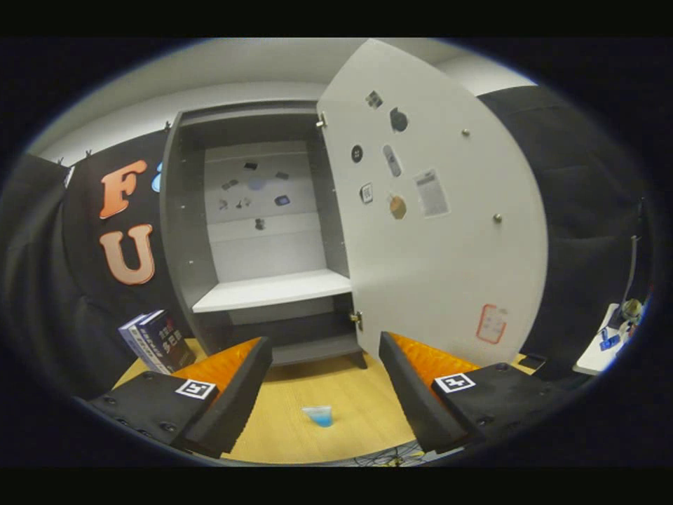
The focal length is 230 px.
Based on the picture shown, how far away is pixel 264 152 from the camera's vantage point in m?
0.734

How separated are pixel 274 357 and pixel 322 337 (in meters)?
0.176

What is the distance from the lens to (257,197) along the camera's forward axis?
0.737 metres

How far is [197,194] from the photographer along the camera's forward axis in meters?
0.589

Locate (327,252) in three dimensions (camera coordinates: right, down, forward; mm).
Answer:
(-30, -2, 787)

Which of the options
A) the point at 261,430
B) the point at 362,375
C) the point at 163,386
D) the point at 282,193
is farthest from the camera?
the point at 282,193

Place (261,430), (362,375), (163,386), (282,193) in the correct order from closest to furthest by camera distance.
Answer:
1. (163,386)
2. (261,430)
3. (362,375)
4. (282,193)

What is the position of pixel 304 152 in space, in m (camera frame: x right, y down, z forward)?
(-0.114, -0.431, 0.782)

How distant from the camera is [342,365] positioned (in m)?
0.607

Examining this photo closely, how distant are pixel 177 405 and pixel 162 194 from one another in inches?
19.47

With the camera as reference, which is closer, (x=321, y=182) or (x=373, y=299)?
(x=373, y=299)

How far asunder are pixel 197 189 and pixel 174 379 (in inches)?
27.50

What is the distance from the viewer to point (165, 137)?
73.9cm

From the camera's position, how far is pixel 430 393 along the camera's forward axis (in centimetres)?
7.0

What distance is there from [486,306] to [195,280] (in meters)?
0.586

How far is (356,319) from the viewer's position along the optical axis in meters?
0.532

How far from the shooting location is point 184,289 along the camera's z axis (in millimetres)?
404

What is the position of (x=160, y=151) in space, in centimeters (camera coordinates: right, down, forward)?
(-80.4, -56.2, 73.3)

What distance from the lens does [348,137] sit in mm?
418

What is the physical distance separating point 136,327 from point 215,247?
0.406 metres

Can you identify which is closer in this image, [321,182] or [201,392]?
[201,392]

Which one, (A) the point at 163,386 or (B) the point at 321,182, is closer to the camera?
(A) the point at 163,386

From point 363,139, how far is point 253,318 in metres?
0.756
